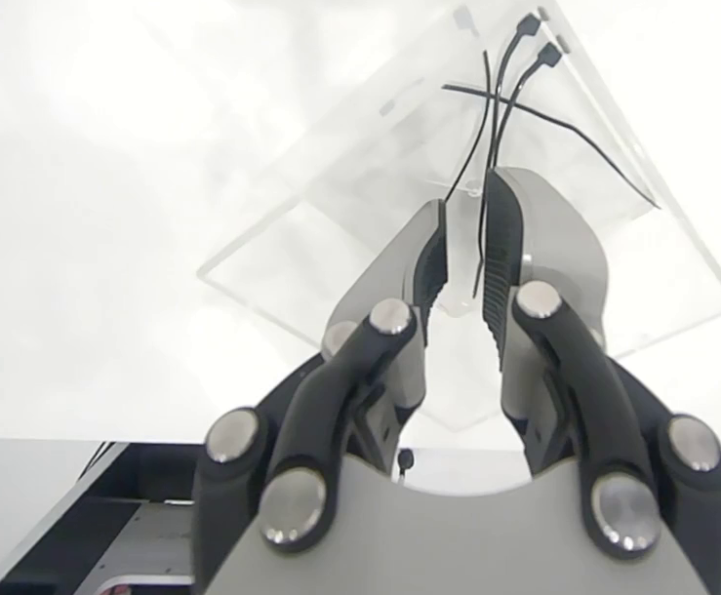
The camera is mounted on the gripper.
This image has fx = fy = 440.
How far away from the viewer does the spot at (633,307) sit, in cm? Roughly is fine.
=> ~16 cm
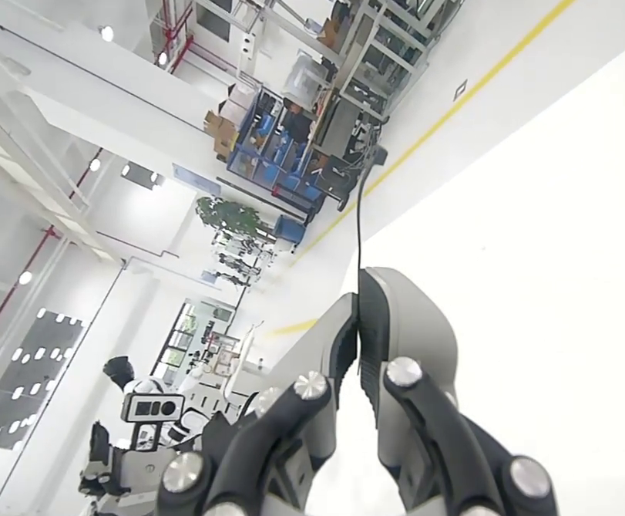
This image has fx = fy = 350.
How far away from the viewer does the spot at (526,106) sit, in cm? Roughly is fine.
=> ~161 cm
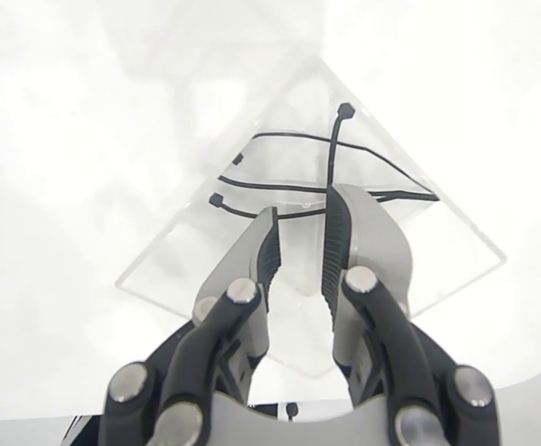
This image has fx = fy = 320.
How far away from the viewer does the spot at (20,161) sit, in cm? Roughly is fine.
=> ~13 cm
